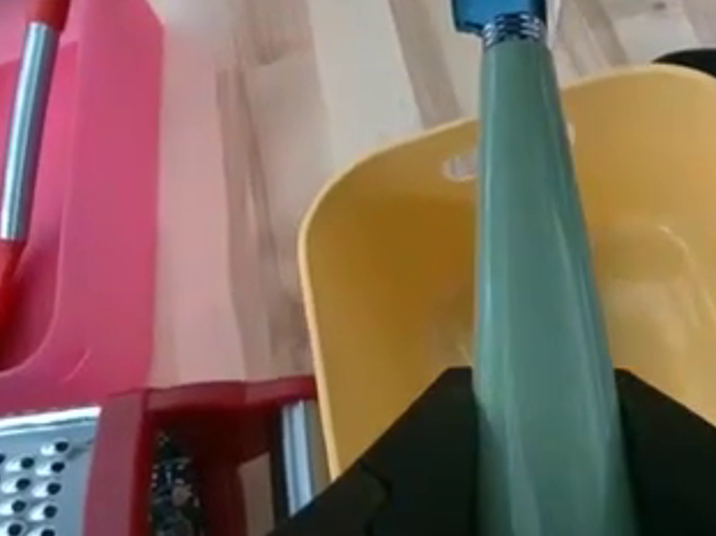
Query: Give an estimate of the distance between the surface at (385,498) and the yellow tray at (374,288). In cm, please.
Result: Approximately 20.2 cm.
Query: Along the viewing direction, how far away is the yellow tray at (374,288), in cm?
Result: About 26.9 cm.
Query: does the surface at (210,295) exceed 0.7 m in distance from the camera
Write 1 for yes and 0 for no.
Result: 0
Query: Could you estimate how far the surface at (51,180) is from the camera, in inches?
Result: Around 16.3 in.
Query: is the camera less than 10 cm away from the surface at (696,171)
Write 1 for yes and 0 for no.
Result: 0
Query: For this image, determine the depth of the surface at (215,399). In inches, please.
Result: It's about 9.8 in away.
